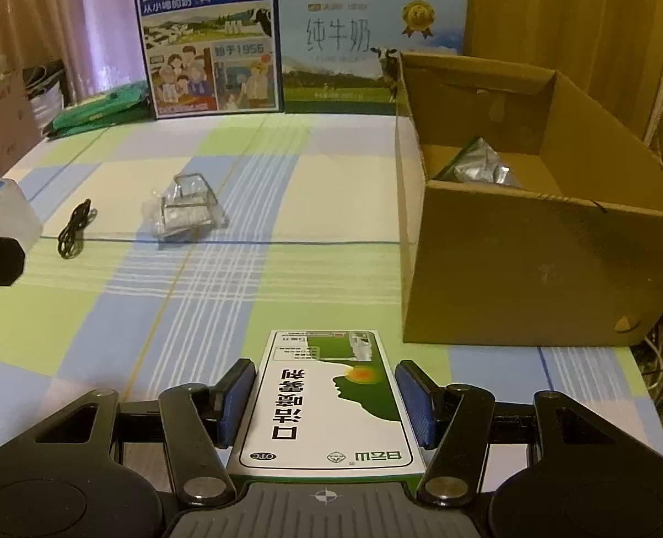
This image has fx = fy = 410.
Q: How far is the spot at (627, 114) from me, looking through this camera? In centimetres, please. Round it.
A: The distance from the camera to the spot at (627, 114) is 69 centimetres.
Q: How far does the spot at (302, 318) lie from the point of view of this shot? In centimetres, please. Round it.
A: The range from the camera to the spot at (302, 318) is 31 centimetres.
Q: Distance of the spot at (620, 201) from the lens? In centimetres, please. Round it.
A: The camera sees the spot at (620, 201) at a depth of 31 centimetres.
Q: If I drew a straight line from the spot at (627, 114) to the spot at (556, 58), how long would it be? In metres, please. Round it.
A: The 3D distance between the spot at (627, 114) and the spot at (556, 58) comes to 0.24 metres.
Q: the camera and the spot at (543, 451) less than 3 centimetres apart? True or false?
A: false
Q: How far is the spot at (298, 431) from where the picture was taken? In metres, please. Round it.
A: From the viewpoint of this photo, the spot at (298, 431) is 0.10 metres away.
